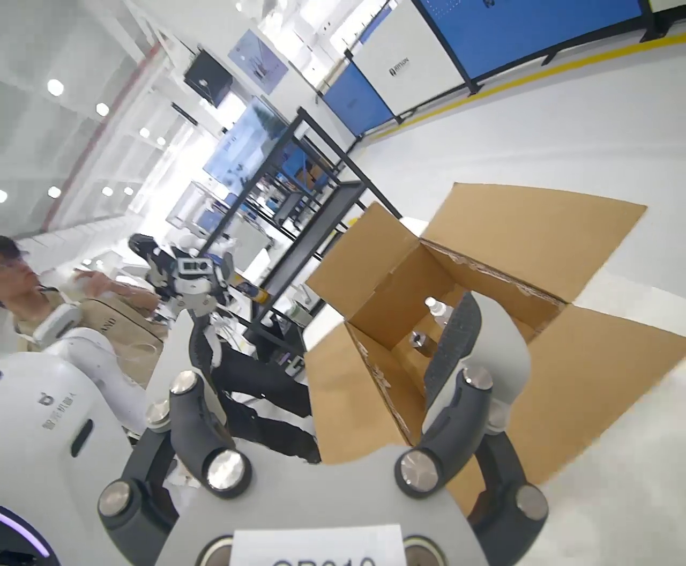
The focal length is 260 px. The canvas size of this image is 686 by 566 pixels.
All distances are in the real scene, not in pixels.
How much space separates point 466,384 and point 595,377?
0.20 m

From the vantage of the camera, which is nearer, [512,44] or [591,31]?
[591,31]

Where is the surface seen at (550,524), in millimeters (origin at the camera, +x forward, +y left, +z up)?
(275, -249, -282)

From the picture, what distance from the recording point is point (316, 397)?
44.5 cm

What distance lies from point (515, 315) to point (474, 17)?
2709 mm

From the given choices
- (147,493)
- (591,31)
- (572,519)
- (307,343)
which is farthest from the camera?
(591,31)

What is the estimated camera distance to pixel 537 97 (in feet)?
5.54

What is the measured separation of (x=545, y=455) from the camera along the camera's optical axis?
184 millimetres

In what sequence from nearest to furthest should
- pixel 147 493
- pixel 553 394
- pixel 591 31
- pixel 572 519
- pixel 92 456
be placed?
1. pixel 147 493
2. pixel 553 394
3. pixel 572 519
4. pixel 92 456
5. pixel 591 31

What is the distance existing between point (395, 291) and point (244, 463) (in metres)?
0.53

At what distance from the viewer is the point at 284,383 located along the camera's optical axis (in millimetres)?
1170

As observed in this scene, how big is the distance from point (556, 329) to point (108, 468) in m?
0.64

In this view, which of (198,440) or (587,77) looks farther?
(587,77)

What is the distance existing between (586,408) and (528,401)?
4.9cm

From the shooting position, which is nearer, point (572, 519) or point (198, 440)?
point (198, 440)

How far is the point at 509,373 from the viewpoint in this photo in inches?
2.89

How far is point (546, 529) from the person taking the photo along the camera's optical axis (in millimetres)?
275

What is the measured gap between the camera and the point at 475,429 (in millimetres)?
63

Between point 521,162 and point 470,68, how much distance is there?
57.33 inches

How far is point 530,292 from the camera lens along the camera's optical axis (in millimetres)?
297

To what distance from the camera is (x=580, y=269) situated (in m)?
0.26

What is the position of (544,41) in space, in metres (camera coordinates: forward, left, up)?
(1.670, -1.524, 1.777)

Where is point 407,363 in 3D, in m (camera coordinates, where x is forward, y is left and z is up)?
(0.553, -0.147, -0.174)
